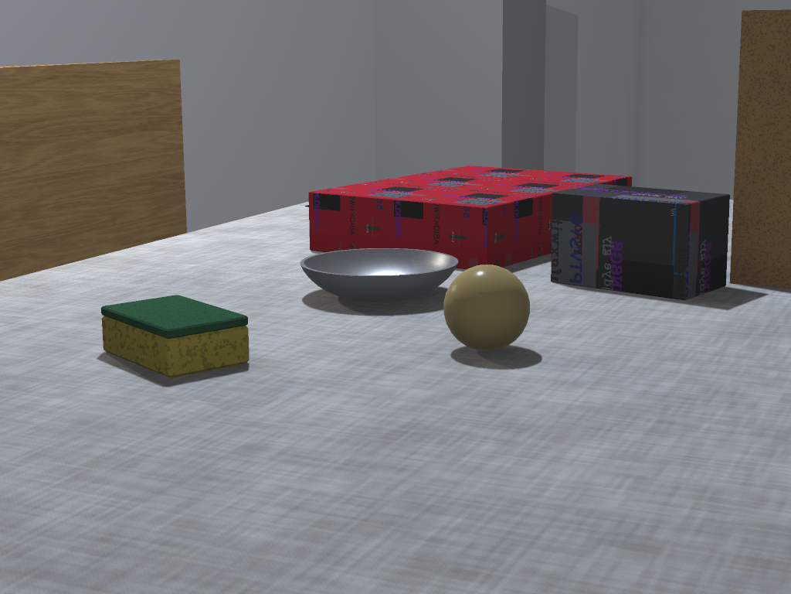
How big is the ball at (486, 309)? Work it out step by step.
Physical span ≈ 5.5 cm
Endpoints: (486, 264), (486, 350)
Span in the image = 350 − 264 = 86 px
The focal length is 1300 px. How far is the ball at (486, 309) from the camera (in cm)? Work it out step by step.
Distance = focal length × physical span / span in the image = 1300 × 5.5 / 86 = 83.1 cm
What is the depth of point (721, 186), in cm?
523.0
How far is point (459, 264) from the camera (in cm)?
114.9
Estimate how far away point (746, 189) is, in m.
1.053
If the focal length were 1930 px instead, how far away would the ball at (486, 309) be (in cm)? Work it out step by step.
Distance = focal length × physical span / span in the image = 1930 × 5.5 / 86 = 123.4 cm
